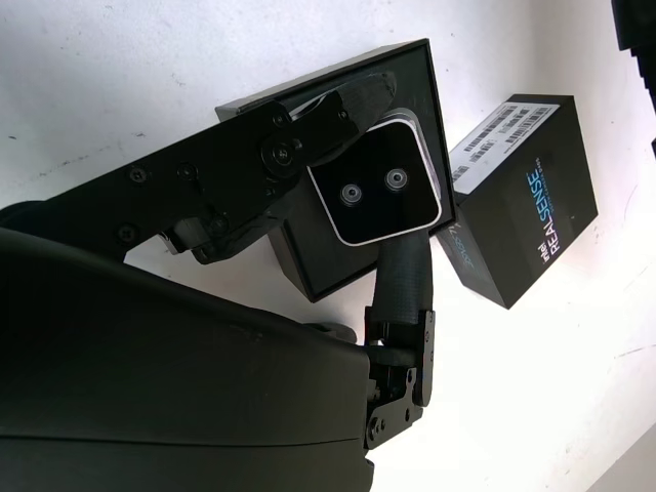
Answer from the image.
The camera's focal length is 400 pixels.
<question>Compute the depth of the spot at x=619, y=424 in camera coordinates.</question>
<answer>The camera is separated from the spot at x=619, y=424 by 52.4 cm.</answer>
<question>Checking: how far is the spot at x=156, y=28 from the spot at x=208, y=54?</question>
<answer>A straight line from the spot at x=156, y=28 to the spot at x=208, y=54 would be 2.1 cm long.</answer>
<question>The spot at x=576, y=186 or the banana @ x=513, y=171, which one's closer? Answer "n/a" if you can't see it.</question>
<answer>n/a</answer>
